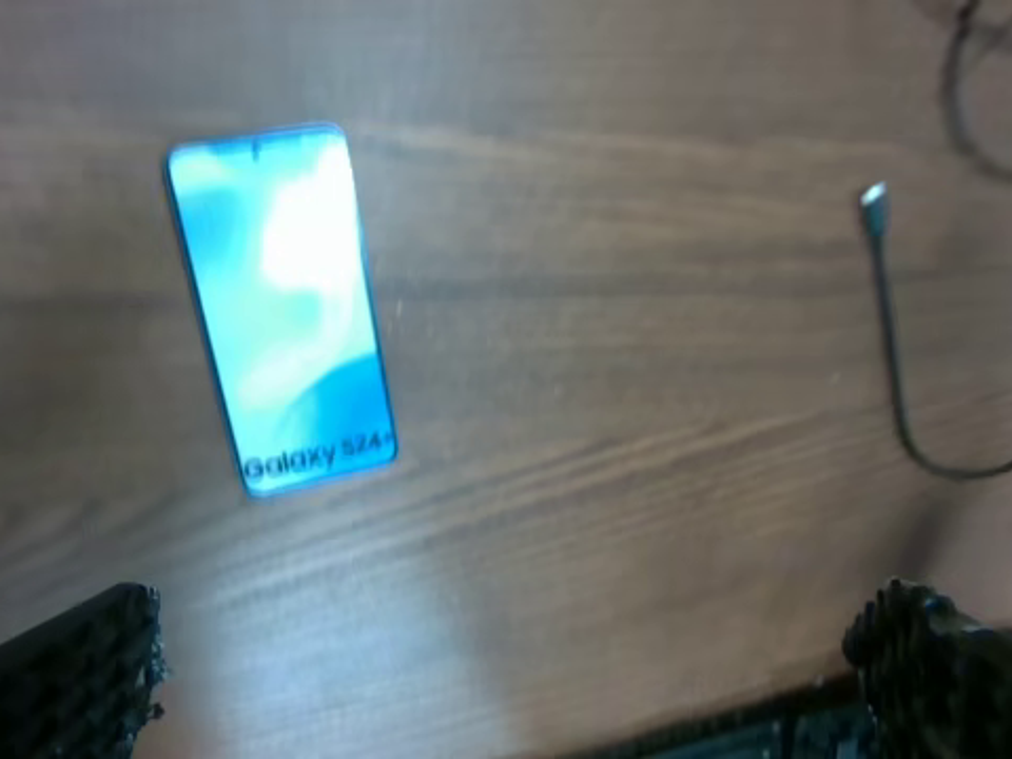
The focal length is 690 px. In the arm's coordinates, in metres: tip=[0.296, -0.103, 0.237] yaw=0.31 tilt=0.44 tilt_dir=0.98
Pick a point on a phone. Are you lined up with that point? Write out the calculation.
Phone: at (264, 186)
Spot straight below the gripper: (305, 359)
Gap right in the image ~ -0.014 m
Gap up in the image ~ 0.077 m
Image right, in the arm's axes = (cos(yaw), sin(yaw)) = (cos(0.31), sin(0.31)) = (0.952, 0.305)
Image up, in the arm's axes = (-sin(yaw), cos(yaw)) = (-0.305, 0.952)
Move = gap right * image right + gap up * image up = -0.014 * (0.952, 0.305) + 0.077 * (-0.305, 0.952) = (-0.037, 0.069) m
Target = tip + move = (0.296, -0.103) + (-0.037, 0.069) = (0.259, -0.034) m
Length of the move = sqrt((-0.037)**2 + 0.069**2) = 0.078 m
Lined up (within 0.02 m)? 0.078 >= 0.02, so no
